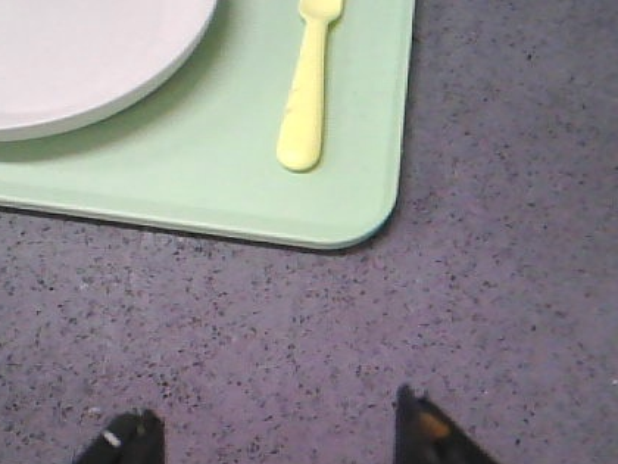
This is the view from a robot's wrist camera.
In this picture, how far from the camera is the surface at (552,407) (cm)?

approx. 31.0 centimeters

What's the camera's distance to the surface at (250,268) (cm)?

approx. 34.1 centimeters

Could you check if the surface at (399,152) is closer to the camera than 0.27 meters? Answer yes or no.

no

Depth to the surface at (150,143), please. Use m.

approx. 0.378 meters

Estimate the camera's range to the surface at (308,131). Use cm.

approx. 37.7 centimeters

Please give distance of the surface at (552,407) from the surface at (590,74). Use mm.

approx. 200 millimeters

